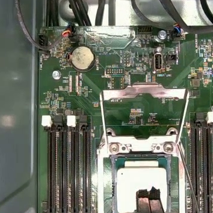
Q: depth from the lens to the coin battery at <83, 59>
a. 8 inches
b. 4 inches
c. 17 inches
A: a
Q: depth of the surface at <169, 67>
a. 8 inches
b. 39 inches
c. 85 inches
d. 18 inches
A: a
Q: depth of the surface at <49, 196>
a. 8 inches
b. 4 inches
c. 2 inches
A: a
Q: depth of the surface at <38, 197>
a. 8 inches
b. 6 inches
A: a
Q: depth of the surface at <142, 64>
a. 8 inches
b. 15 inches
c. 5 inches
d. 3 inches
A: a
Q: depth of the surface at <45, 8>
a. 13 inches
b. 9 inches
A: b
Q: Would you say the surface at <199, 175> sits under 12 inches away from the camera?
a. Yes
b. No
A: a
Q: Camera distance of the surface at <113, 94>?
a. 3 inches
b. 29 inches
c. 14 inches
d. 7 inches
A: d
